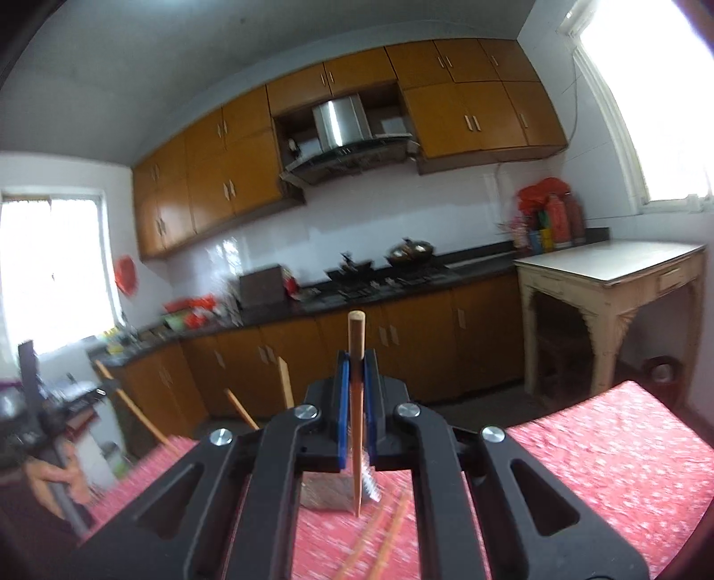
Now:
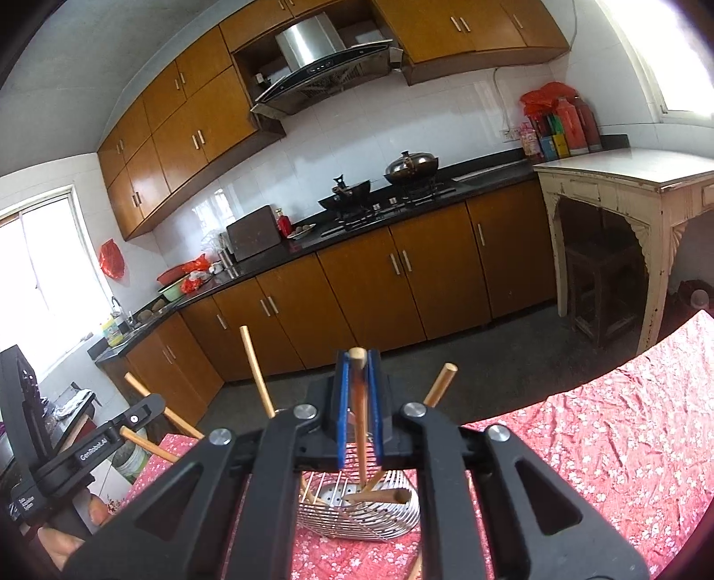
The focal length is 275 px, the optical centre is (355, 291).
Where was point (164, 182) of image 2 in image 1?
[190, 219]
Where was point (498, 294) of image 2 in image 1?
[471, 371]
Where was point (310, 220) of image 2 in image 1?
[315, 285]
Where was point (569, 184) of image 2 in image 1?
[540, 278]
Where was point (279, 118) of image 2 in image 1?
[302, 186]
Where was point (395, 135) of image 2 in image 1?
[401, 219]
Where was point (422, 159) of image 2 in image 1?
[420, 247]
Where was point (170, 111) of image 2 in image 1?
[208, 154]
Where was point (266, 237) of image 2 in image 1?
[271, 292]
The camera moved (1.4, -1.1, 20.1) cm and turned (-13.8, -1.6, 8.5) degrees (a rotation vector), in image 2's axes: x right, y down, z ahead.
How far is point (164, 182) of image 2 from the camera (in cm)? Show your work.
In image 1: (190, 219)
Lens distortion: too large to triangulate
Depth by eye ≈ 148.0 cm
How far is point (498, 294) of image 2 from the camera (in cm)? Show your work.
In image 1: (471, 371)
Lens distortion: too large to triangulate
Depth by eye ≈ 130.0 cm
